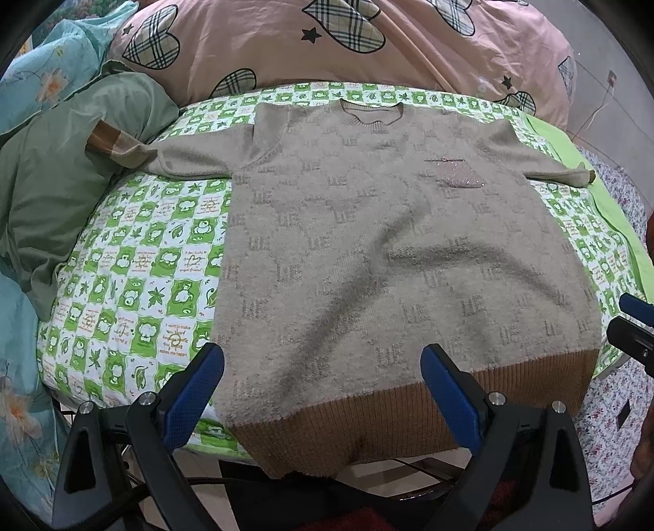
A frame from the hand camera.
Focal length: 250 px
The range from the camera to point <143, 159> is 36.6 cm.
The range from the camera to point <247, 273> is 24.4 cm.
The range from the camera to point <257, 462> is 17.4 cm.
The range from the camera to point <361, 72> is 46.8 cm.
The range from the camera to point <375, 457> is 17.8 cm.
